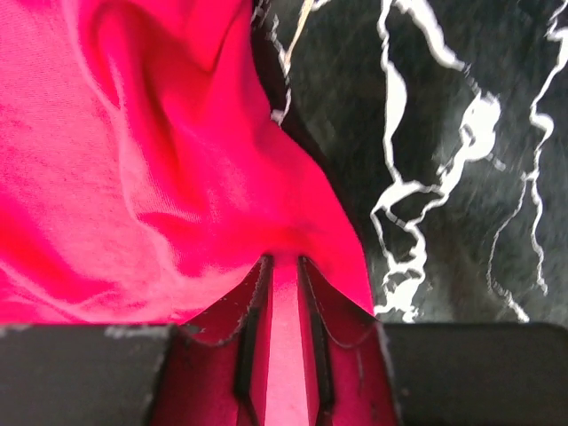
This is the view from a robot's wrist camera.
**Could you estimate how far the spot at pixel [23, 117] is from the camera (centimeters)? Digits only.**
14

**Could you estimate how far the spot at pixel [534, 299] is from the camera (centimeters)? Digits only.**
13

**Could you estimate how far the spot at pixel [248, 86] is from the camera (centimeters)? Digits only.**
12

